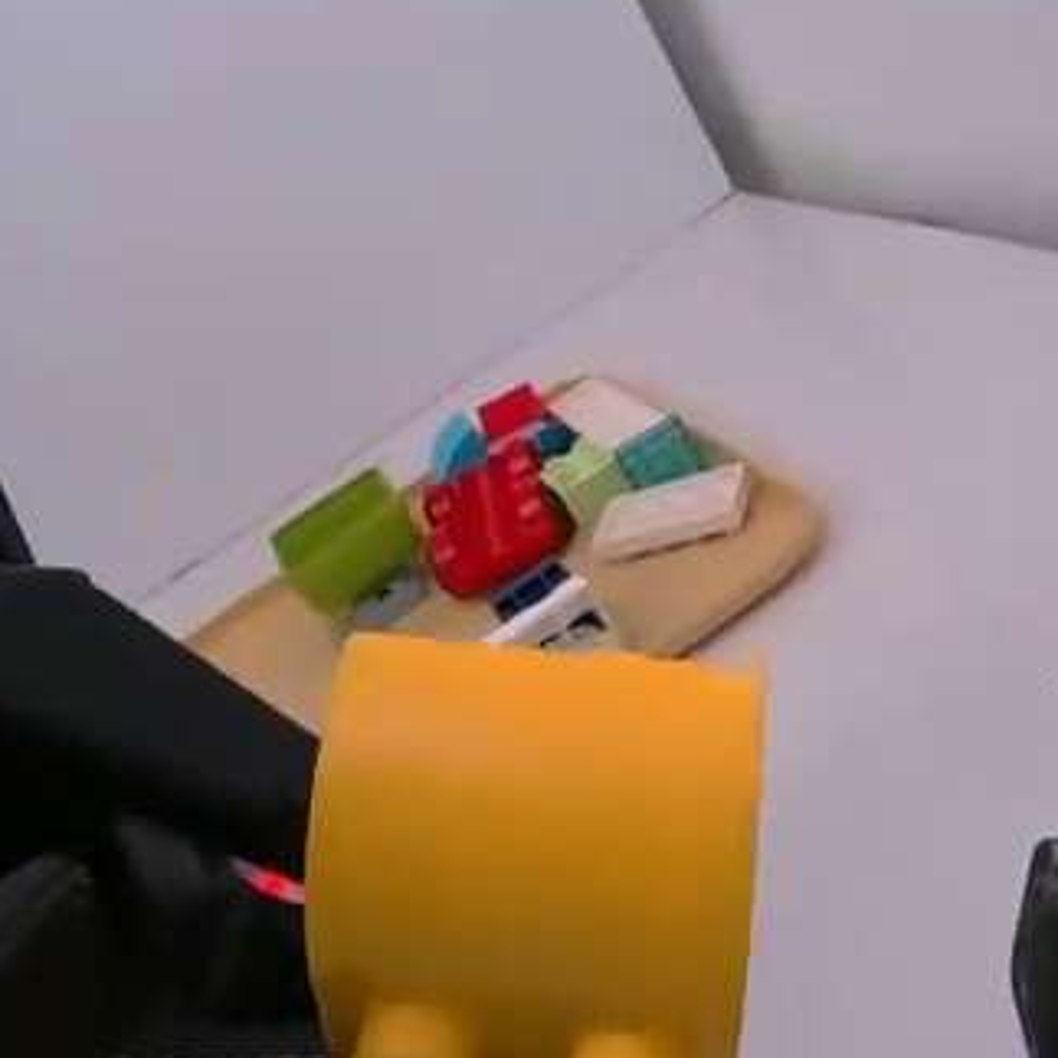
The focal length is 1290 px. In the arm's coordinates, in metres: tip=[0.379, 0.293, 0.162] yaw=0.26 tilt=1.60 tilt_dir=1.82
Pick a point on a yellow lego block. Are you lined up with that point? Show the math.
Yellow lego block: pixel (535, 823)
Where the gripper would land if lowered straight down: (553, 918)
Offset right in the image ≈ 0.004 m
Offset up in the image ≈ -0.001 m
Image right, in the arm's axes = (cos(yaw), sin(yaw)) = (cos(0.26), sin(0.26)) = (0.966, 0.257)
Image up, in the arm's axes = (-sin(yaw), cos(yaw)) = (-0.257, 0.966)
Move = offset right × image right + offset up × image up = 0.004 × (0.966, 0.257) + (-0.001) × (-0.257, 0.966) = (0.004, 0.000) m
Goal = tip + move = (0.379, 0.293) + (0.004, 0.000) = (0.383, 0.293) m
Length of the move = √(0.004² + 0.000²) = 0.004 m
Lined up (within 0.02 m)? 0.004 < 0.02, so yes
